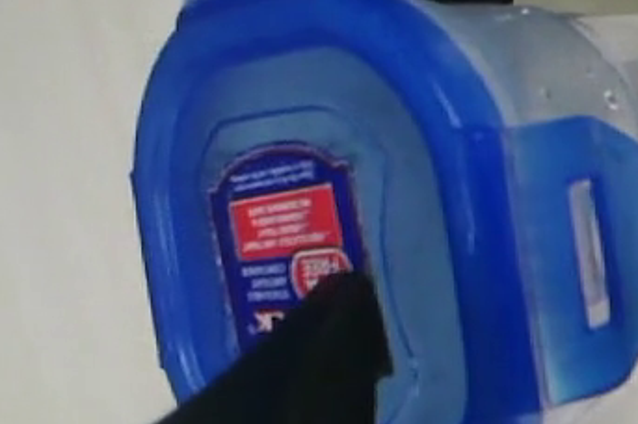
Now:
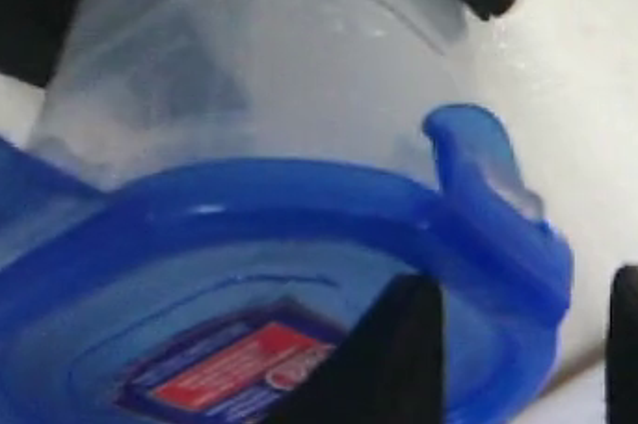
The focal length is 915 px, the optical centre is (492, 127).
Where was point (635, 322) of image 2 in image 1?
on the gripper
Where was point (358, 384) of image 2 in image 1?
on the gripper
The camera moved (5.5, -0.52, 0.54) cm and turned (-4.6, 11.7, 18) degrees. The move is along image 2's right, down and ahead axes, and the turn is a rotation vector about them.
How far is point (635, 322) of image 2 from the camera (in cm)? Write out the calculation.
In image 1: it moves with the camera, so can't triangulate
Depth ≈ 9.9 cm
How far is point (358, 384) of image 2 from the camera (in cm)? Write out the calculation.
In image 1: it moves with the camera, so can't triangulate
Depth ≈ 8.6 cm
